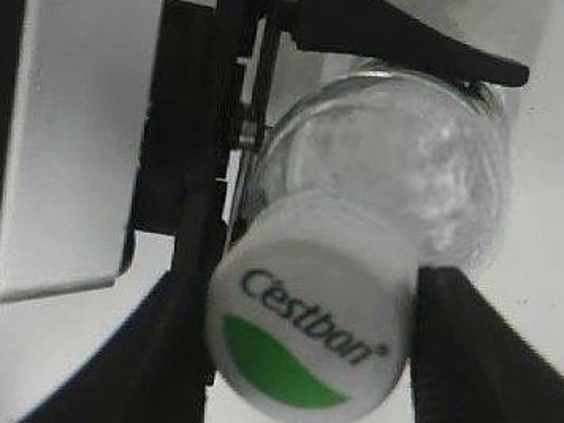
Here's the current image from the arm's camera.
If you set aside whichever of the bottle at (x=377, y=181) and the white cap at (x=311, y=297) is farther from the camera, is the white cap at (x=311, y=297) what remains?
Yes
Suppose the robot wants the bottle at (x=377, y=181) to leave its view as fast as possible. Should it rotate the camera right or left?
Left
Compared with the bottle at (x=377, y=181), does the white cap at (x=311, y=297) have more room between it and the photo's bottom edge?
No
